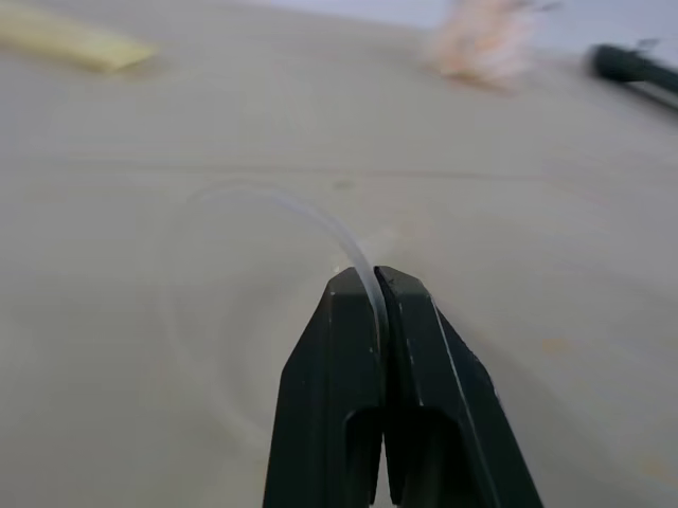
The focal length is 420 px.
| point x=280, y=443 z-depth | 5.7cm |
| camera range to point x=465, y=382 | 6.2cm |
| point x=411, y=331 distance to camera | 6.8cm |
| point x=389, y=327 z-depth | 7.2cm |
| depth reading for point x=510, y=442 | 5.7cm |
